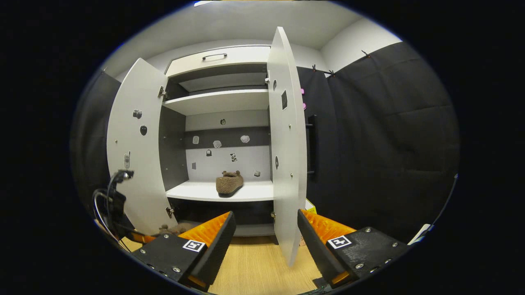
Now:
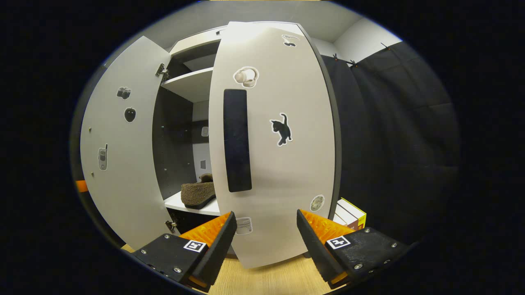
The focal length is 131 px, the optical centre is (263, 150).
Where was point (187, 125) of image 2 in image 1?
[181, 135]
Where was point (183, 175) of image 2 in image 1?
[178, 174]
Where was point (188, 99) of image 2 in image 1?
[182, 113]
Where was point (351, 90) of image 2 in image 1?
[324, 101]
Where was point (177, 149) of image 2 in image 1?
[174, 153]
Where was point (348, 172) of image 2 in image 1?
[316, 173]
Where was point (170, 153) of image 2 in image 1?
[170, 157]
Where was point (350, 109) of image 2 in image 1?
[321, 118]
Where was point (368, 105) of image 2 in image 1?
[340, 114]
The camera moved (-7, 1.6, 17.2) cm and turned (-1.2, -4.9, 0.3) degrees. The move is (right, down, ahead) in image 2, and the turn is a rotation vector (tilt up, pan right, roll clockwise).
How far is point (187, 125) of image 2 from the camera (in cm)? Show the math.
In image 1: (181, 135)
Lens distortion: too large to triangulate
Depth ≈ 52.7 cm
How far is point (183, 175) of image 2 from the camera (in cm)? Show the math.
In image 1: (178, 174)
Lens distortion: too large to triangulate
Depth ≈ 47.7 cm
